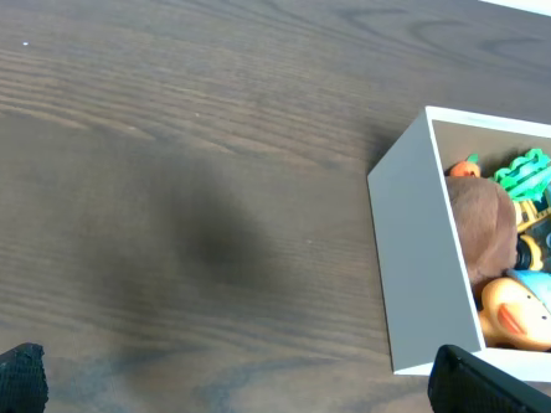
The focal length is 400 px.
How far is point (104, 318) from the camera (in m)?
0.298
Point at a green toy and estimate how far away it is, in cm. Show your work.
Pixel: (525, 177)
Endpoints: (512, 161), (542, 190)
Apparent size = √((542 − 512)² + (190 − 161)²) = 42 px
Real size ≈ 3.5 cm
Distance from the camera = focal length × real size / apparent size = 400 × 3.5 / 42 = 33.3 cm
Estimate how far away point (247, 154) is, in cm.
38.8
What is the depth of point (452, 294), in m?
0.259
